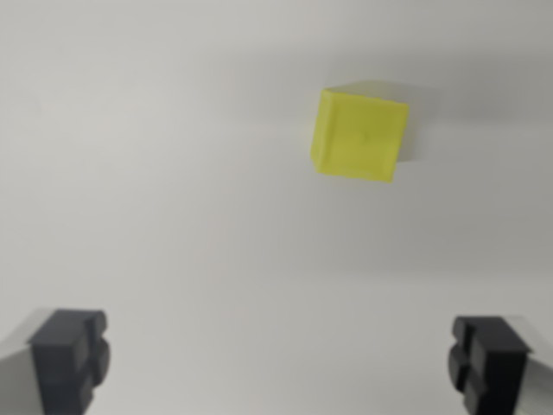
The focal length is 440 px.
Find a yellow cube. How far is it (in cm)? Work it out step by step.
Position in the image: (359, 129)
Opposite edges: (351, 176), (366, 97)
Apparent span = √((366 − 351)² + (176 − 97)²) = 80 px
Actual span ≈ 5.4 cm
Depth = focal length × actual span / apparent span = 440 × 5.4 / 80 = 29.7 cm
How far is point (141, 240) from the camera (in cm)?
37.5
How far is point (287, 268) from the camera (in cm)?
38.7
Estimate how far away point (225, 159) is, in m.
0.356
